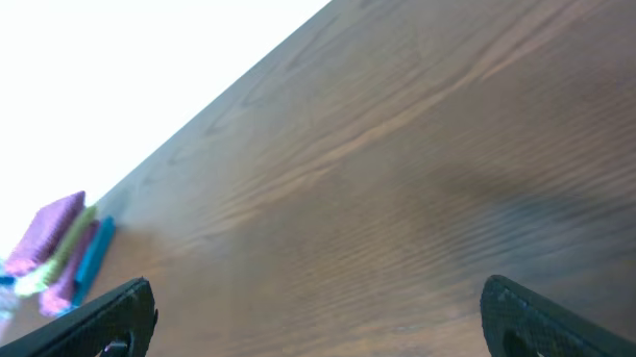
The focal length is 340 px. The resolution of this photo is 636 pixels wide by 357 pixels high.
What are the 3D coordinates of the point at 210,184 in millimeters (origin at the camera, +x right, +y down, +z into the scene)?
(-155, 9, 483)

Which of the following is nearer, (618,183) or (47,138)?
(618,183)

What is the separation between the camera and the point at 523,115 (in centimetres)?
23.7

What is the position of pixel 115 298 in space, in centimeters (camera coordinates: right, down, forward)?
(-4.6, 2.7, 7.6)

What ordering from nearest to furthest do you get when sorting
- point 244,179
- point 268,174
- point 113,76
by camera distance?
point 268,174 → point 244,179 → point 113,76

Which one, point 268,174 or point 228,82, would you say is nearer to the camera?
point 268,174

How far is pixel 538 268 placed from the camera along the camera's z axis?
0.612 ft

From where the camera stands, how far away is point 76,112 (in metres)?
0.693

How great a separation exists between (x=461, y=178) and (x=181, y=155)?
0.512 m

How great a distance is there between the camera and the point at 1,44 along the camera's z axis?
1.910ft

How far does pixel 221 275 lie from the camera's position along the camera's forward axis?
0.361m

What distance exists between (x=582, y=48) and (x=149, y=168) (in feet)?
2.326

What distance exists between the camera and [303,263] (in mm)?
296

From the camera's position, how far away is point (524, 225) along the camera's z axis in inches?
7.93

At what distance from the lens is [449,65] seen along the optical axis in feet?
1.004

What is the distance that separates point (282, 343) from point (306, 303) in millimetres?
37

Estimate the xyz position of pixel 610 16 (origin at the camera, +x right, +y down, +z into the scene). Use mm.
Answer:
(201, -112, 234)

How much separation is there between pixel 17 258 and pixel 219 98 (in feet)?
1.412

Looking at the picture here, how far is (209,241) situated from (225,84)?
36.7 cm

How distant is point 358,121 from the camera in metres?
0.347

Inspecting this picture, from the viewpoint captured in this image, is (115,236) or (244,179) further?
(115,236)

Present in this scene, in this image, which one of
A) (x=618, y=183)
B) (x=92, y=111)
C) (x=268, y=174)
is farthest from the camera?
(x=92, y=111)

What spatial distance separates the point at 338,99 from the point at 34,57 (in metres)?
0.594
